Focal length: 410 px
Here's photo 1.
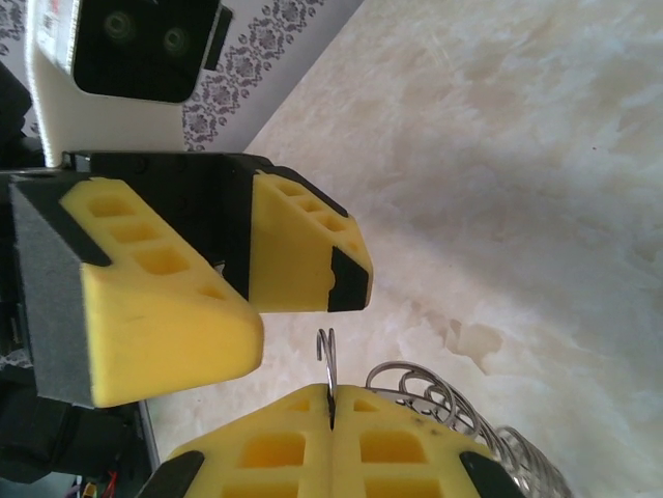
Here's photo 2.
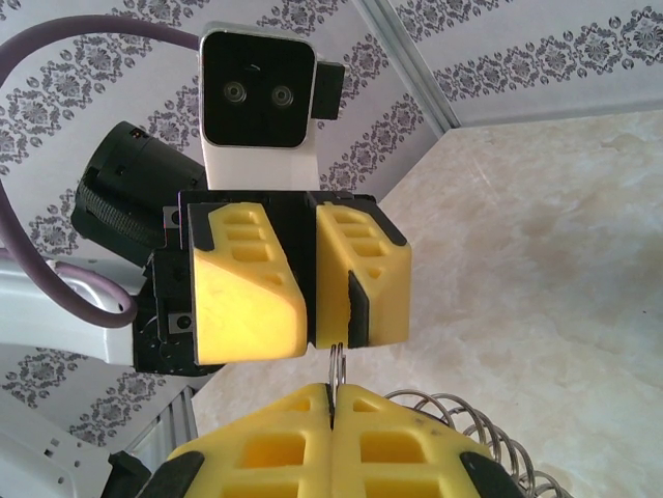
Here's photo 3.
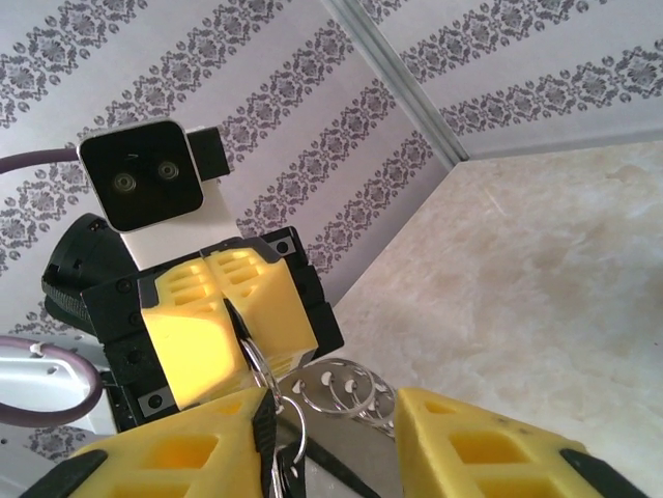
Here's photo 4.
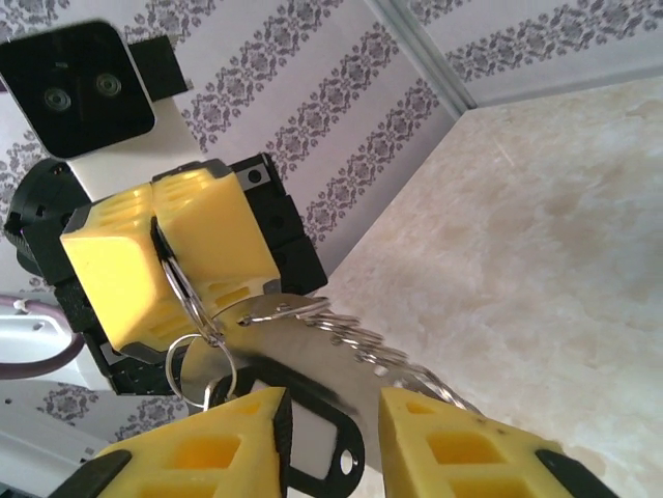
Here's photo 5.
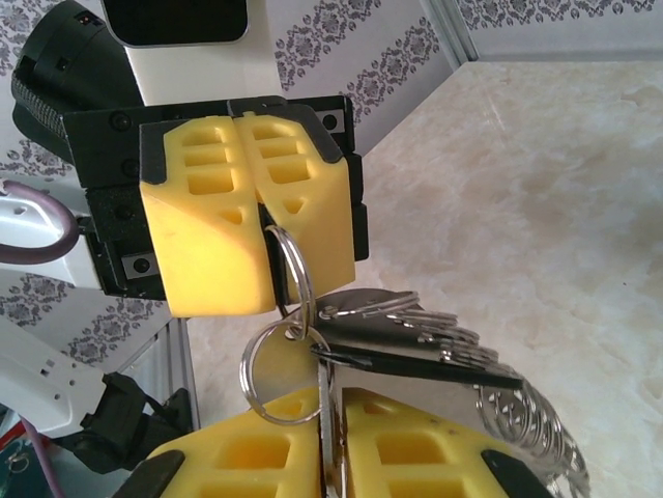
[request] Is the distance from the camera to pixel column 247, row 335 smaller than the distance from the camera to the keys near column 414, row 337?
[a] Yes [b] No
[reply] [b] No
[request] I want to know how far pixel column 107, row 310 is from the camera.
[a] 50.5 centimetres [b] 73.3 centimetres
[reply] [b] 73.3 centimetres
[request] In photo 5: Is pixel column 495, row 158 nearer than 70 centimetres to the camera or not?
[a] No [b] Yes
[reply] [b] Yes
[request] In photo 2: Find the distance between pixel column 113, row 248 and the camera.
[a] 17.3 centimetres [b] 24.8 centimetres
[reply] [b] 24.8 centimetres
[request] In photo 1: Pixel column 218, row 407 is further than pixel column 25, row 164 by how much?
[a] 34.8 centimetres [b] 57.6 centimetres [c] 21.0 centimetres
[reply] [c] 21.0 centimetres
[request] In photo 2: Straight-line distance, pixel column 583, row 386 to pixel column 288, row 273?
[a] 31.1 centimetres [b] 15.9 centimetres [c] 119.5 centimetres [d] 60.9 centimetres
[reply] [a] 31.1 centimetres
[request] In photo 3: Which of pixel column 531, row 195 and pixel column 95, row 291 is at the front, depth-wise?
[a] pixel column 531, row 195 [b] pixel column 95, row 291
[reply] [b] pixel column 95, row 291
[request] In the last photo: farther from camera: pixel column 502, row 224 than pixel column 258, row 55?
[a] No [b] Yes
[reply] [b] Yes
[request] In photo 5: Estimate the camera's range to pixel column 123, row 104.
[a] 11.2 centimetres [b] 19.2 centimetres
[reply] [b] 19.2 centimetres
